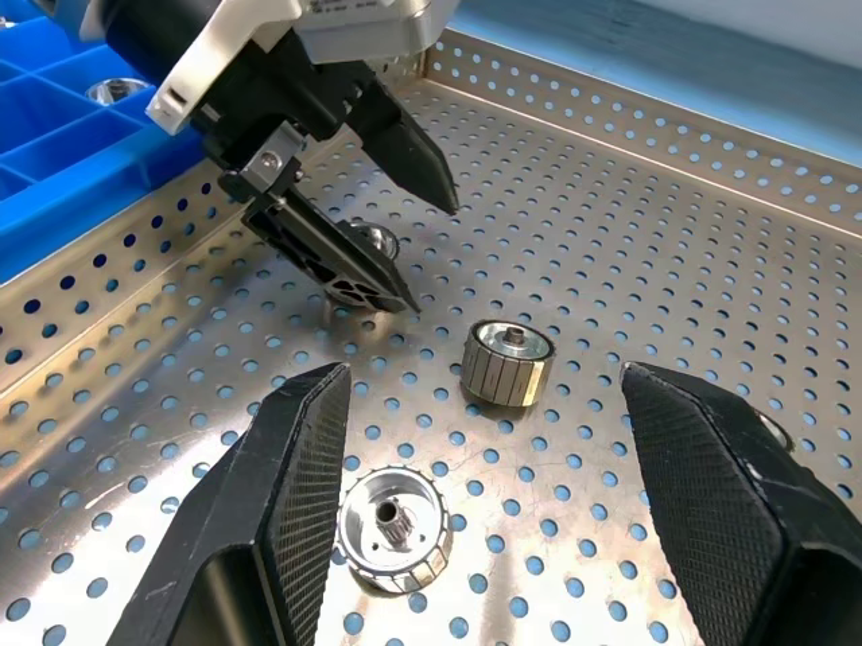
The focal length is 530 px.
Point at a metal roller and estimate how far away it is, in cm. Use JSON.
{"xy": [507, 362], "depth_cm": 20.8}
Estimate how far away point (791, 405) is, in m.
0.25
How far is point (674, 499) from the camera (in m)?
0.08
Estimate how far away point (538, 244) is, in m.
0.30
